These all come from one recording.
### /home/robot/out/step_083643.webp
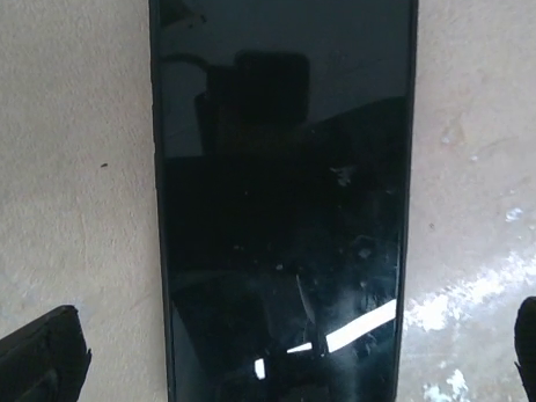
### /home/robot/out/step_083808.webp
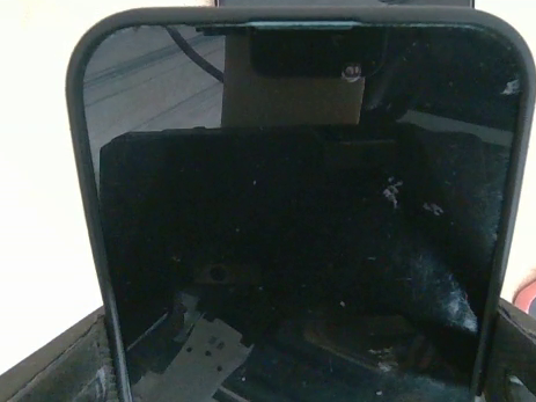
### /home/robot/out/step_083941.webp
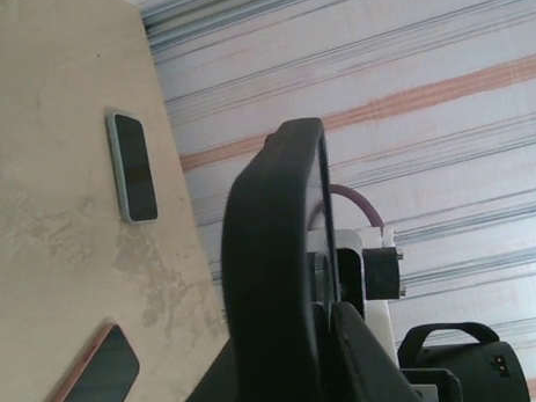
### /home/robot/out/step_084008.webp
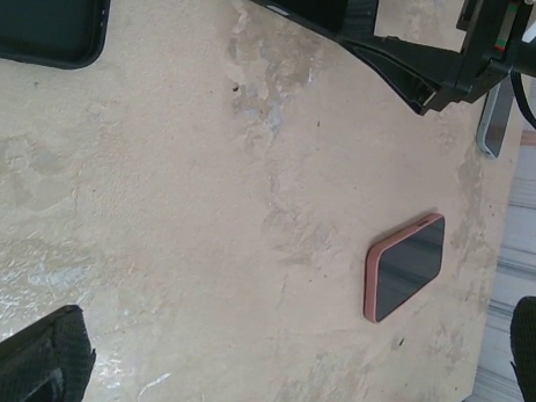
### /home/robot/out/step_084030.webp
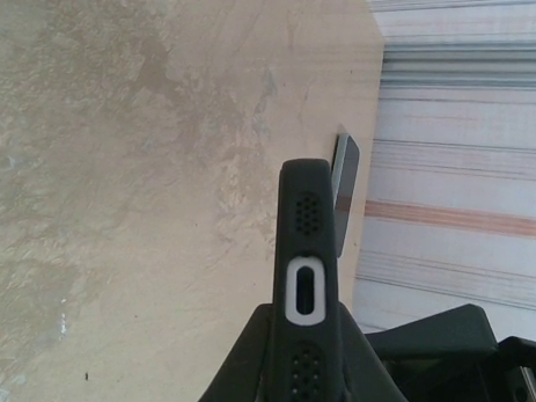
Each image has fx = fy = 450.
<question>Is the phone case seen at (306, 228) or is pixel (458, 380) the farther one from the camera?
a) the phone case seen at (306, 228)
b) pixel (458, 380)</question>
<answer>b) pixel (458, 380)</answer>
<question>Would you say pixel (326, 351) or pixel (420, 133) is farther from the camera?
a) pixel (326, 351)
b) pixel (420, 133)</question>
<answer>b) pixel (420, 133)</answer>
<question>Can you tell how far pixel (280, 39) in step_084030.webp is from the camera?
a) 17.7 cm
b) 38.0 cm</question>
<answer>b) 38.0 cm</answer>
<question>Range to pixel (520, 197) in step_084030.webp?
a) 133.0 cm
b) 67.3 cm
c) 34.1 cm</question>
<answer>b) 67.3 cm</answer>
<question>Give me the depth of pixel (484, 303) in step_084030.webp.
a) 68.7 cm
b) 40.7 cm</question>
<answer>a) 68.7 cm</answer>
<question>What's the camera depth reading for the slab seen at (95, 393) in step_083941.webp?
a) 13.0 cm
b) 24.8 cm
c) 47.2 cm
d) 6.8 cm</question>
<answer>c) 47.2 cm</answer>
